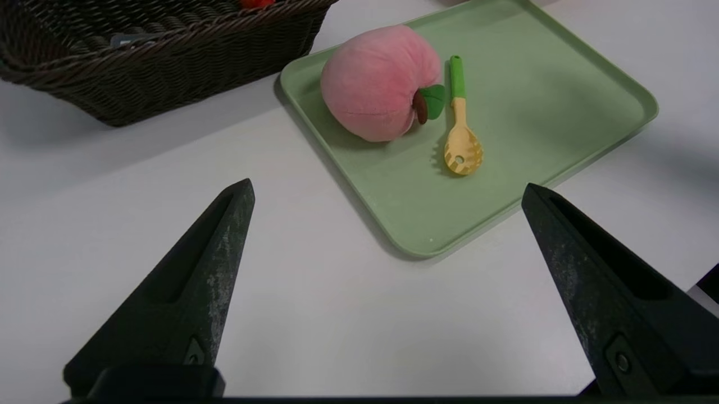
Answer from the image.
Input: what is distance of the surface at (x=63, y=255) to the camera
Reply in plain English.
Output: The camera is 291 millimeters from the surface at (x=63, y=255).
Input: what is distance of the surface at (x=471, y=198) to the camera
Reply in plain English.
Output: The camera is 345 millimeters from the surface at (x=471, y=198).
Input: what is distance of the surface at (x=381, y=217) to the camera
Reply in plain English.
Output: The camera is 327 millimeters from the surface at (x=381, y=217).
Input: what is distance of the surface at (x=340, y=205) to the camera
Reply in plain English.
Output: The camera is 333 millimeters from the surface at (x=340, y=205).
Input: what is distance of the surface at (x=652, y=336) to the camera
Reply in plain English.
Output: The camera is 68 millimeters from the surface at (x=652, y=336).
